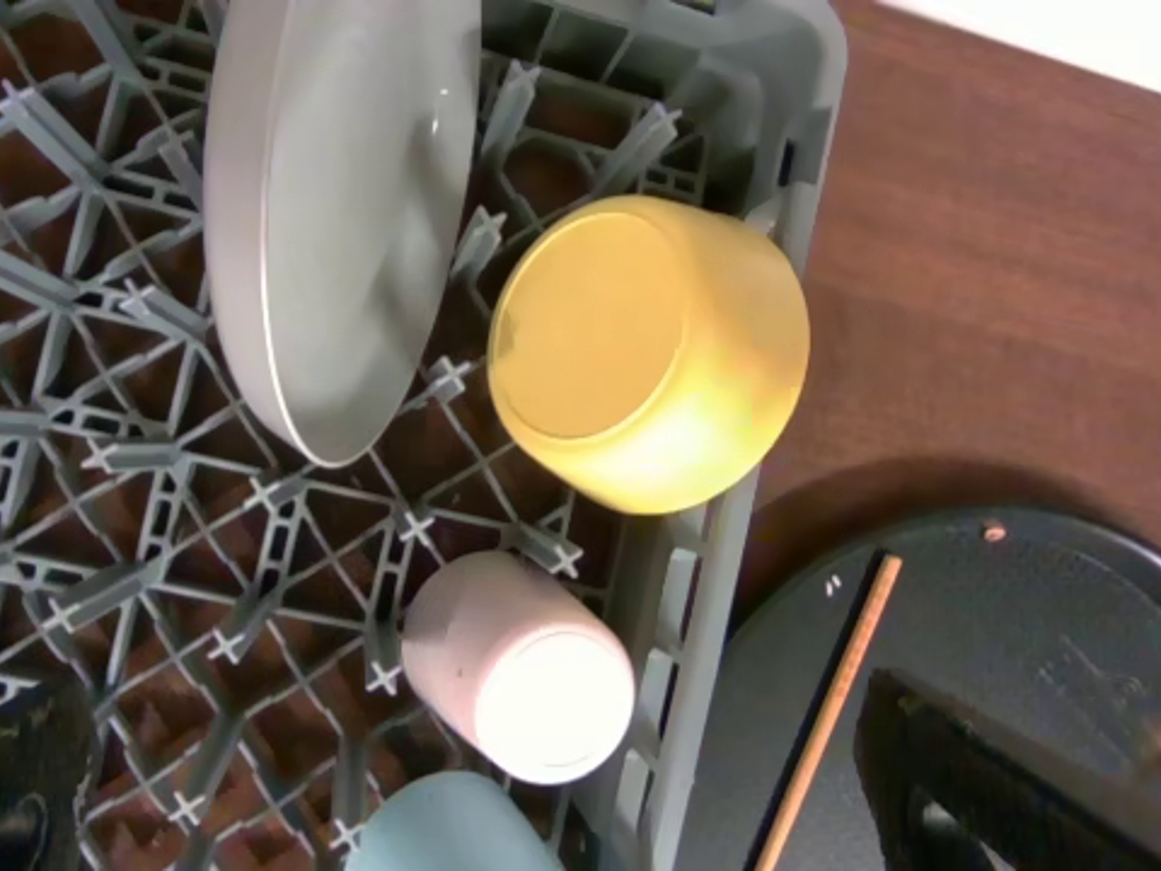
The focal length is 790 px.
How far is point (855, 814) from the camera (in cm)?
38.2
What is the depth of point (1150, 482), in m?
0.412
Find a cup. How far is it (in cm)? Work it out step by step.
Pixel: (516, 664)
Opposite edges: (460, 735), (577, 600)
Size in the image = √((577 − 460)² + (735 − 600)²) = 179 px
Actual size ≈ 6.1 cm
Depth = focal length × actual size / size in the image = 790 × 6.1 / 179 = 26.9 cm
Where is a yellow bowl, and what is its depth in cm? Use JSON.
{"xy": [651, 325], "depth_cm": 25.1}
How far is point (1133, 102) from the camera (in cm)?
41.4
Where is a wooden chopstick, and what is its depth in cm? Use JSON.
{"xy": [850, 664], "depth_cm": 38.2}
